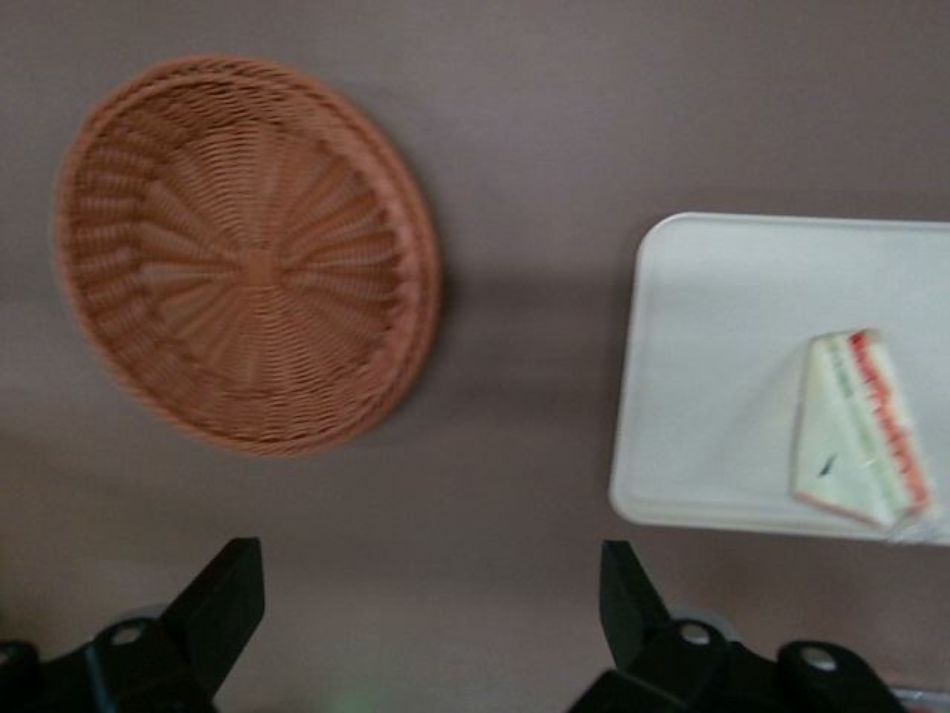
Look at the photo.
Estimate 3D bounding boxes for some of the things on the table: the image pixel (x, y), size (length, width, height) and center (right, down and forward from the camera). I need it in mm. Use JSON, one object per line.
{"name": "brown wicker basket", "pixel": [239, 245], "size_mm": [280, 279, 55], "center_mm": [-166, -67, 446]}

